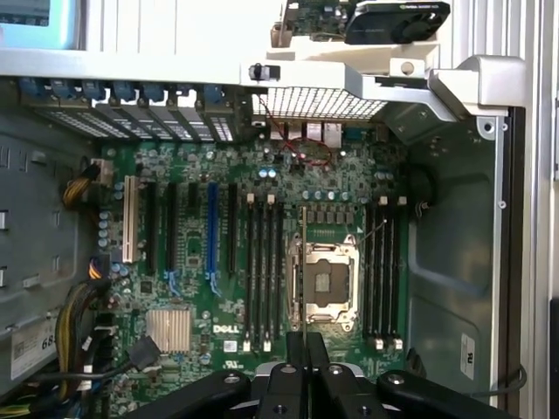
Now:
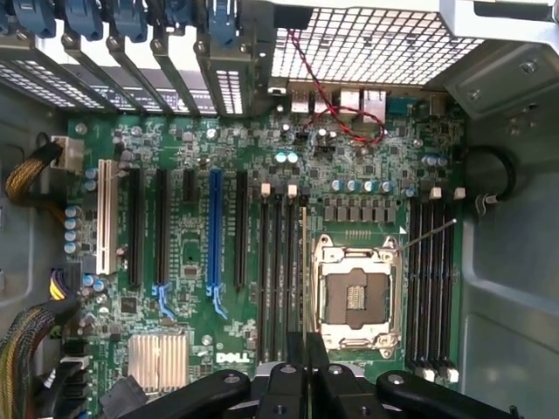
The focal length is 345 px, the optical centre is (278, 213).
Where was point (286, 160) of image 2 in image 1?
[267, 175]
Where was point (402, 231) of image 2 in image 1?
[359, 231]
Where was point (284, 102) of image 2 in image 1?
[264, 131]
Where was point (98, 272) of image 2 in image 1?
[123, 261]
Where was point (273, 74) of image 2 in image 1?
[255, 113]
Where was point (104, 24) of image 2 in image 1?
[136, 90]
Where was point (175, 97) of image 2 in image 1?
[182, 128]
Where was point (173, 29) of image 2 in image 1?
[181, 92]
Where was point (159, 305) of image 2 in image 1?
[169, 286]
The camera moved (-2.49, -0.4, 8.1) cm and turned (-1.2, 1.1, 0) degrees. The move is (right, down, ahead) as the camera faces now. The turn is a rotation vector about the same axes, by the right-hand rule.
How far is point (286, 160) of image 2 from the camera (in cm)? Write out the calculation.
Match in image 1: (267, 175)
Lens distortion: small
Without the rotation = (267, 175) rotated by (1.2, -1.1, 0) degrees = (260, 168)
Disparity in x = 260 - 286 = -26 px
Pixels from centre = 260 - 278 = -18 px
Depth = (focal length × move right - pixels from centre × move ahead) / disparity = (345 × (-2.49) - (-18) × 8.1) / (-26) = (-859.05 - (-145.8)) / (-26) = -713.25 / (-26) = 27.4 cm
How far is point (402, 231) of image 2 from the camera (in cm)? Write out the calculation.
Match in image 1: (359, 231)
Lens distortion: small
Without the rotation = (359, 231) rotated by (1.2, -1.1, 0) degrees = (352, 224)
Disparity in x = 352 - 402 = -50 px
Pixels from centre = 352 - 278 = 74 px
Depth = (focal length × move right - pixels from centre × move ahead) / disparity = (345 × (-2.49) - 74 × 8.1) / (-50) = (-859.05 - 599.4) / (-50) = -1458.45 / (-50) = 29.2 cm
